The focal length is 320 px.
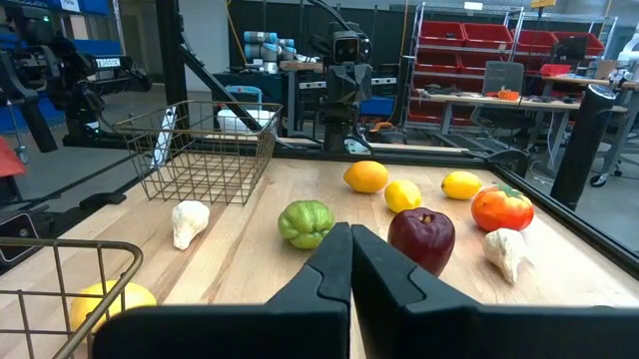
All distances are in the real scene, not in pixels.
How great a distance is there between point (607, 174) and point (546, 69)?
49.99 inches

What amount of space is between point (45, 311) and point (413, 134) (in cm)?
353.0

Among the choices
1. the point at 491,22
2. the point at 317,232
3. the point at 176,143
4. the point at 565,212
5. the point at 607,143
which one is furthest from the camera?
the point at 491,22

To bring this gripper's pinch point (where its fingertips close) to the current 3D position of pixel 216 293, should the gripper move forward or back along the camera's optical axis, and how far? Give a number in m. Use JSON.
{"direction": "forward", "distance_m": 0.223}

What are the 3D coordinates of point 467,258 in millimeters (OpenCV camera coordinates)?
(187, 100, 414)

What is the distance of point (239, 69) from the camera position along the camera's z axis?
8.396 feet

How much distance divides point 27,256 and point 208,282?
8.70 inches

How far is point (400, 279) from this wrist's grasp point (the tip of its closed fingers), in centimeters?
4.3

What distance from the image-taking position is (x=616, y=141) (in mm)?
3075

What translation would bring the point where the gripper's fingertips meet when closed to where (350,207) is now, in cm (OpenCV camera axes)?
(3.6, 2.6, 42.6)

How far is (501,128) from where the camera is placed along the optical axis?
3481 mm

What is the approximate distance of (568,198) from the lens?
6.148 feet

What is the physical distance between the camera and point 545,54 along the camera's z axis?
3.71 m

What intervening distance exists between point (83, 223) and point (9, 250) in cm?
9.2

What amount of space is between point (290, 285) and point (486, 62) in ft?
14.32

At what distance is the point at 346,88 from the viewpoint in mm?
534

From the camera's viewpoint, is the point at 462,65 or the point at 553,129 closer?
the point at 553,129

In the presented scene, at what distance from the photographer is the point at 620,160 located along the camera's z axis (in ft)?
11.58

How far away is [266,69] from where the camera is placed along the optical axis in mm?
2489

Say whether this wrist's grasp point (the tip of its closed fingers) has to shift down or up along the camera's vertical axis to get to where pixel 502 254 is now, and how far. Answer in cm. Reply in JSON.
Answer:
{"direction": "down", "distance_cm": 6.9}

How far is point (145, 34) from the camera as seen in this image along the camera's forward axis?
419.2 cm

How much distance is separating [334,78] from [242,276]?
364 mm

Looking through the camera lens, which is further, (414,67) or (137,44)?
(137,44)

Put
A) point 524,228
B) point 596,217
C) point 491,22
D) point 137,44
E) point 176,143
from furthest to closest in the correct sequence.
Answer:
point 137,44, point 491,22, point 596,217, point 176,143, point 524,228

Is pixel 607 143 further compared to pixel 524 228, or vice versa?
pixel 607 143

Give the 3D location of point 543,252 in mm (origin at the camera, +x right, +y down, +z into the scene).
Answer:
(301, 98, 436)

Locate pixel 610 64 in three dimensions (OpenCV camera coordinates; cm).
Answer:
(278.6, -113.2, 309.9)
